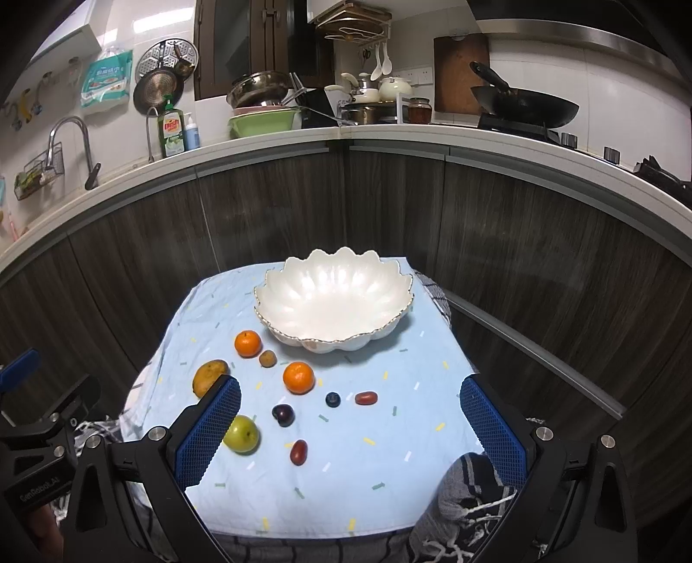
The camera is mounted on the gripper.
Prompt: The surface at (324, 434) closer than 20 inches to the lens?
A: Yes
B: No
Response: A

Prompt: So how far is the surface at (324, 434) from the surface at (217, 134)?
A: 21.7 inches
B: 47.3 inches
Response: B

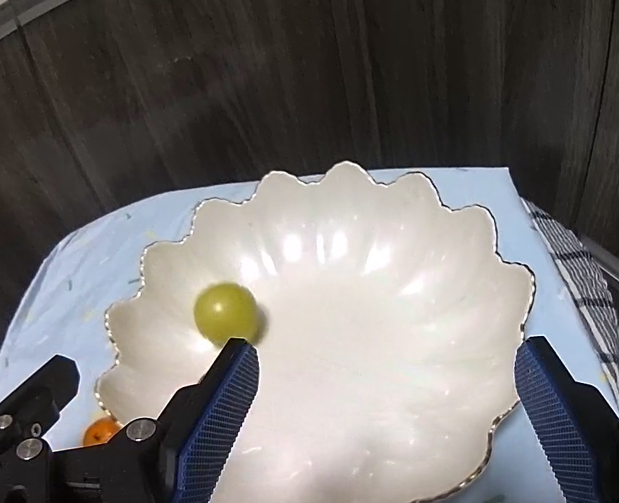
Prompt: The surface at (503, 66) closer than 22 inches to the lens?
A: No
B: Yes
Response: B

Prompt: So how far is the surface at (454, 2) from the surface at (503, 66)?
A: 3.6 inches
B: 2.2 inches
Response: A

